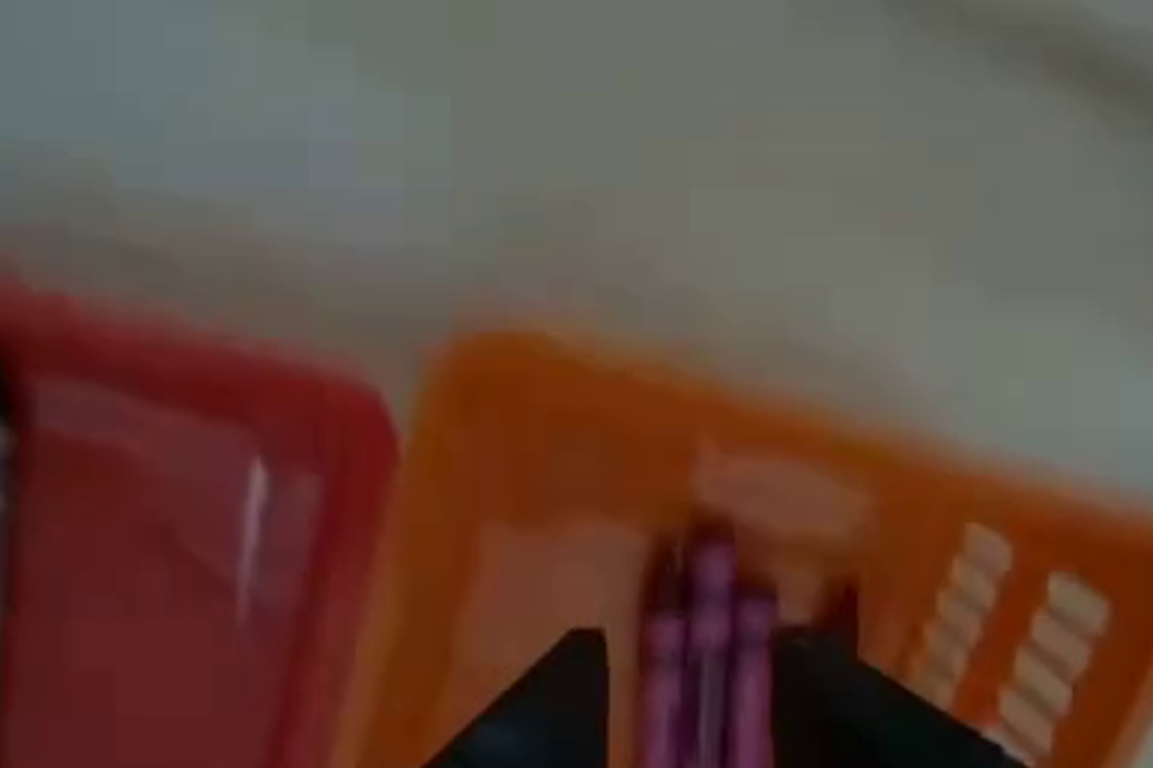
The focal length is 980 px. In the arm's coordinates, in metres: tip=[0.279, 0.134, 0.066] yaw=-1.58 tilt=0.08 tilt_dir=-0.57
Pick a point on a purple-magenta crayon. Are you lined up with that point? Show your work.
Purple-magenta crayon: pixel (664, 623)
Spot straight below the gripper: (647, 479)
Error right in the image ≈ 0.003 m
Error up in the image ≈ -0.027 m
Image right, in the arm's axes = (cos(yaw), sin(yaw)) = (cos(-1.58), sin(-1.58)) = (-0.009, -1.000)
Image up, in the arm's axes = (-sin(yaw), cos(yaw)) = (1.000, -0.009)
Move = error right · image right + error up · image up = 0.003 · (-0.009, -1.000) + (-0.027) · (1.000, -0.009) = (-0.027, -0.003) m
Goal = tip + move = (0.279, 0.134) + (-0.027, -0.003) = (0.252, 0.131) m
Distance to move = √((-0.027)² + (-0.003)²) = 0.027 m
Lined up (within 0.02 m)? 0.027 ≥ 0.02, so no
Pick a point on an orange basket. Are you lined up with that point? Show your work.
Orange basket: pixel (1035, 596)
Spot straight below the gripper: (647, 479)
Error right in the image ≈ 0.063 m
Error up in the image ≈ -0.014 m
Image right, in the arm's axes = (cos(yaw), sin(yaw)) = (cos(-1.58), sin(-1.58)) = (-0.009, -1.000)
Image up, in the arm's axes = (-sin(yaw), cos(yaw)) = (1.000, -0.009)
Move = error right · image right + error up · image up = 0.063 · (-0.009, -1.000) + (-0.014) · (1.000, -0.009) = (-0.015, -0.063) m
Goal = tip + move = (0.279, 0.134) + (-0.015, -0.063) = (0.264, 0.071) m
Distance to move = √((-0.015)² + (-0.063)²) = 0.065 m
Lined up (within 0.02 m)? 0.065 ≥ 0.02, so no
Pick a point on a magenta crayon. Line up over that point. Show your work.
Magenta crayon: pixel (751, 682)
Spot straight below the gripper: (647, 479)
Error right in the image ≈ 0.019 m
Error up in the image ≈ -0.039 m
Image right, in the arm's axes = (cos(yaw), sin(yaw)) = (cos(-1.58), sin(-1.58)) = (-0.009, -1.000)
Image up, in the arm's axes = (-sin(yaw), cos(yaw)) = (1.000, -0.009)
Move = error right · image right + error up · image up = 0.019 · (-0.009, -1.000) + (-0.039) · (1.000, -0.009) = (-0.039, -0.019) m
Goal = tip + move = (0.279, 0.134) + (-0.039, -0.019) = (0.240, 0.115) m
Distance to move = √((-0.039)² + (-0.019)²) = 0.043 m
Lined up to begin with (within 0.02 m)? 0.043 ≥ 0.02, so no
